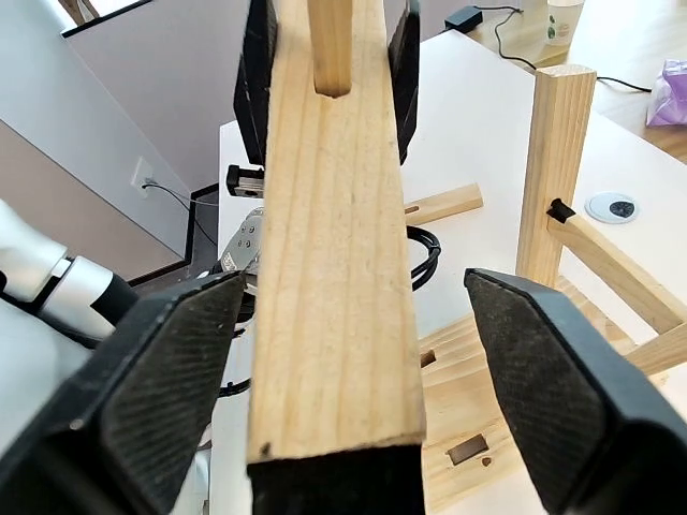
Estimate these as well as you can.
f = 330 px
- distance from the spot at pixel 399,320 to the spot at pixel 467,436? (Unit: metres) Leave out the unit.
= 0.28
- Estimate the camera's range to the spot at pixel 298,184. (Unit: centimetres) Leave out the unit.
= 9
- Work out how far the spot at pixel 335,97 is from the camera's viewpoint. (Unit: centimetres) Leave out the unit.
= 10
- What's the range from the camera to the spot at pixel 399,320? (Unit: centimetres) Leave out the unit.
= 8
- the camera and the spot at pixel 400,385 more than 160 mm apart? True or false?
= false
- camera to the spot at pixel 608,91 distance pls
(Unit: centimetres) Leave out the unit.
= 60
